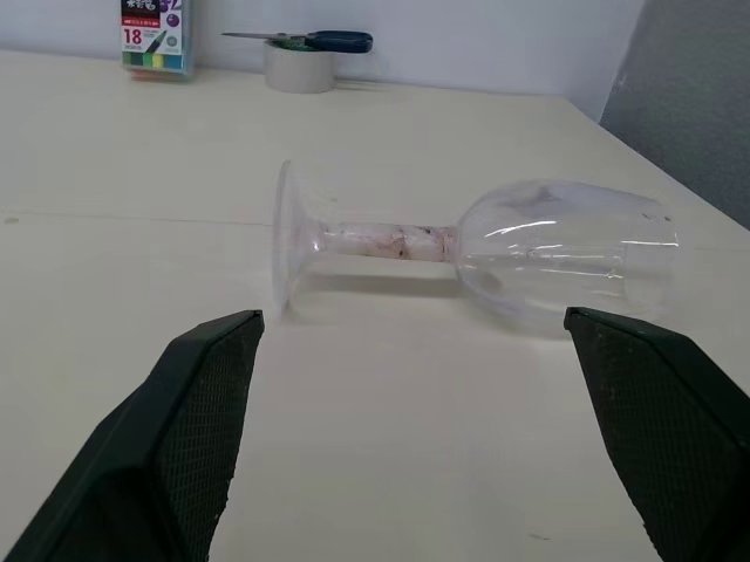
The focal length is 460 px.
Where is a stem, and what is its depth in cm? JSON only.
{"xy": [355, 239], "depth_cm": 21.5}
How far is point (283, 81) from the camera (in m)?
0.527
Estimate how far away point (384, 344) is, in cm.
21.3
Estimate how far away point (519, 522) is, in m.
0.145
